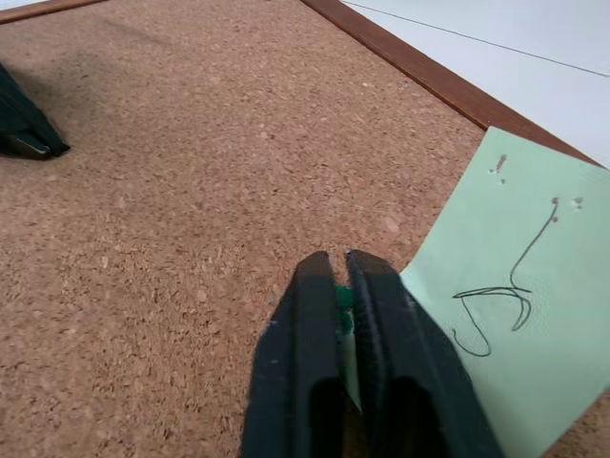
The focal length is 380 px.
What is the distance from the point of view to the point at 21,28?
0.764 ft

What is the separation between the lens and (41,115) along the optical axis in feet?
0.49

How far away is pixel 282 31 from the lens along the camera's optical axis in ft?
0.71

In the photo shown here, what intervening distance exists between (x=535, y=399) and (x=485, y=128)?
0.11 meters

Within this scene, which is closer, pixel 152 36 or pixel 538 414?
pixel 538 414

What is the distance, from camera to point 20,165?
0.15 m

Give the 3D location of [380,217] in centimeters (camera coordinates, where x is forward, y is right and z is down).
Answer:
(12.6, 2.7, -0.4)

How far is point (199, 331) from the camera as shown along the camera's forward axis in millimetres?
103

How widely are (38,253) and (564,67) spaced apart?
259mm

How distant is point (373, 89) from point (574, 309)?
133 millimetres

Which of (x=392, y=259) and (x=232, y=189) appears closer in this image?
(x=392, y=259)

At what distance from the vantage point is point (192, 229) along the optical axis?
0.412ft

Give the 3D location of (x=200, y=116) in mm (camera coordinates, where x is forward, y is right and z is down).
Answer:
(166, -44, -50)

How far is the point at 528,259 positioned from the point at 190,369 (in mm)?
85

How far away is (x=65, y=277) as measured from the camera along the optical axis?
0.380ft

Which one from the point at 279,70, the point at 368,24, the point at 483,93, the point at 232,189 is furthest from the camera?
the point at 368,24

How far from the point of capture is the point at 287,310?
0.243ft

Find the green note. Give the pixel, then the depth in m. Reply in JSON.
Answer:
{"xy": [515, 296], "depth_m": 0.081}
